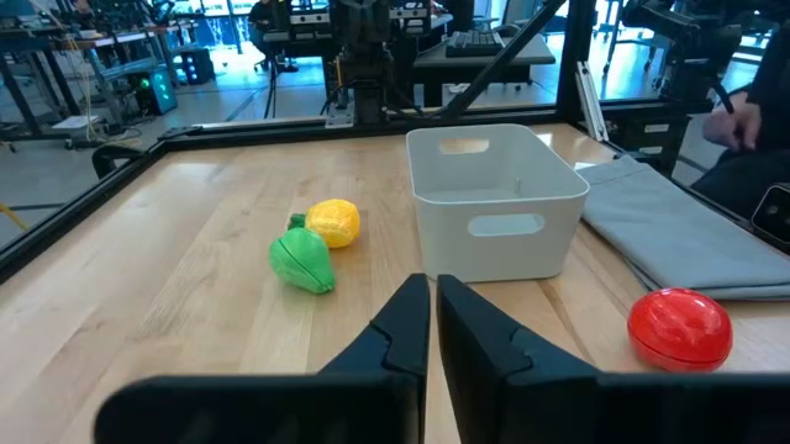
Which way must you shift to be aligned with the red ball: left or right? right
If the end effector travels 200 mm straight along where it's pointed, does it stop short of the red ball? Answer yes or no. no
